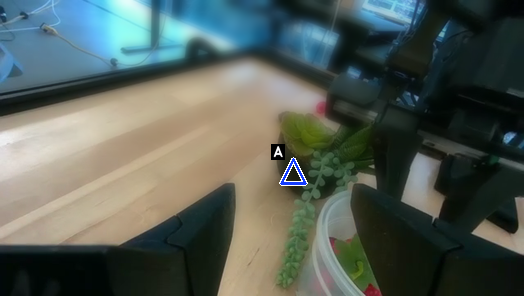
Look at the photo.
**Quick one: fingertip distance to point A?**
around 18.9 centimetres

